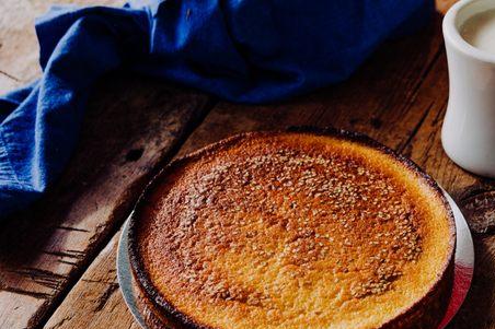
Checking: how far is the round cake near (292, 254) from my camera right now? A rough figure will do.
71cm
